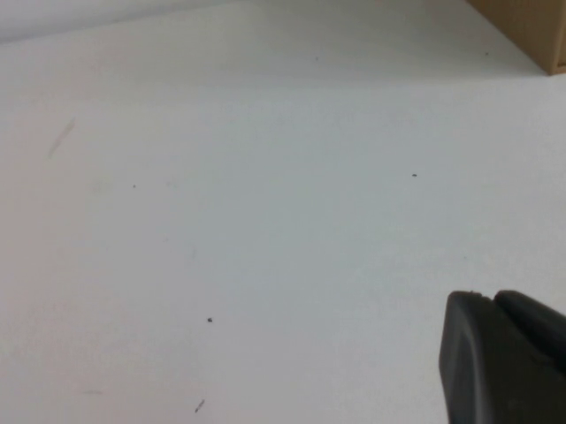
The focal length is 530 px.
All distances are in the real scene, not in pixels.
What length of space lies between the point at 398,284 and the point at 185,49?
0.34 meters

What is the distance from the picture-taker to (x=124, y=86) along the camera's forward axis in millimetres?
480

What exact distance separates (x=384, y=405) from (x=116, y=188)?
0.779 feet

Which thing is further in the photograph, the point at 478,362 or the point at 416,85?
the point at 416,85

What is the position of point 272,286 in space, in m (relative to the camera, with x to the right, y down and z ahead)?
(-0.002, 0.037, 0.292)

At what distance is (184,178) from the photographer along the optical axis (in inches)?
14.69

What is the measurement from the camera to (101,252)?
0.34 meters

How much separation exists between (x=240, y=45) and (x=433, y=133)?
0.730ft

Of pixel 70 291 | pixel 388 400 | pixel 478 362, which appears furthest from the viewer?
pixel 70 291

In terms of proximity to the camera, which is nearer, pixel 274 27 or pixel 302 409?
pixel 302 409

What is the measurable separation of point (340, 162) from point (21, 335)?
217 millimetres

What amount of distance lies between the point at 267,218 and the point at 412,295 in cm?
10.3

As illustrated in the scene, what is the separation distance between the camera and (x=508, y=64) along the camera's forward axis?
0.40 metres

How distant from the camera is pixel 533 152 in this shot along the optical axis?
1.080ft

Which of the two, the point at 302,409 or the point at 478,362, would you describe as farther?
the point at 302,409

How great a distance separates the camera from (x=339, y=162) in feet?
1.17

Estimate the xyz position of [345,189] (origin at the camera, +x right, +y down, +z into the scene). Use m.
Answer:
(0.043, -0.019, 0.337)

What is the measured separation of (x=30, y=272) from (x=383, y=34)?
33.9cm

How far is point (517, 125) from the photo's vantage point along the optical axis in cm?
34.9

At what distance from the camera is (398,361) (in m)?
0.25

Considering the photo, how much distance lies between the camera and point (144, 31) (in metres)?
0.56

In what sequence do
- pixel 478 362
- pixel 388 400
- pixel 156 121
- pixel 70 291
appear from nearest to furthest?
pixel 478 362
pixel 388 400
pixel 70 291
pixel 156 121

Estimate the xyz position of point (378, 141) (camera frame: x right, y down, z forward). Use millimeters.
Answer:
(69, -53, 363)
